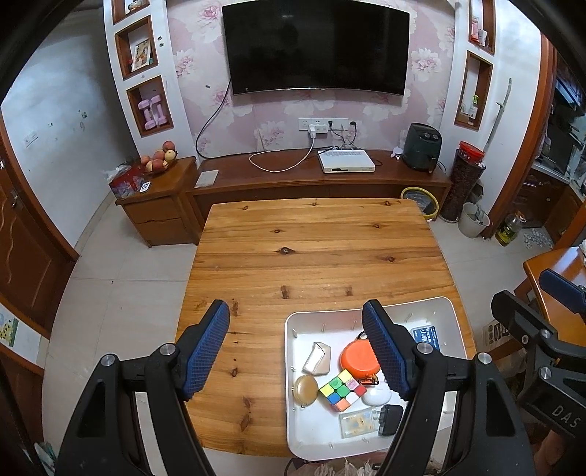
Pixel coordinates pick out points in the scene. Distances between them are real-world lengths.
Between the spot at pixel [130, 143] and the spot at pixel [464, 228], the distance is 11.9ft.
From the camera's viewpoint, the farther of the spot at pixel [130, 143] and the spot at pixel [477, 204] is the spot at pixel [130, 143].
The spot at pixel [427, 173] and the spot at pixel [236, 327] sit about 4.9ft from each other.
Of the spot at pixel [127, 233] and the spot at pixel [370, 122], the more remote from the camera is the spot at pixel [127, 233].
